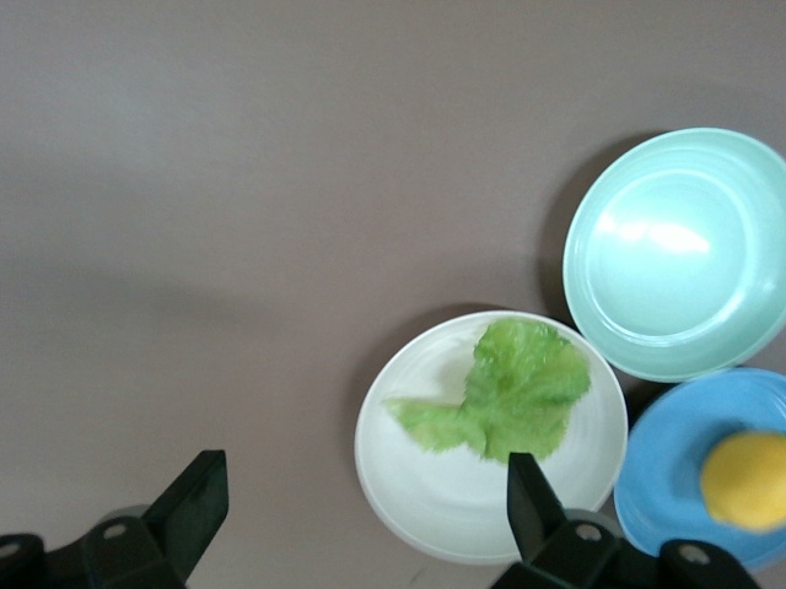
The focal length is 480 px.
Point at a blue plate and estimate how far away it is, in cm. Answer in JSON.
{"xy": [658, 502], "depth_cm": 42.5}
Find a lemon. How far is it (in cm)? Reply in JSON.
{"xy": [743, 471], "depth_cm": 37.7}
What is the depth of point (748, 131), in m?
0.375
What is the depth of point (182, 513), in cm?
12.0
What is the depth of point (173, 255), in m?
0.376
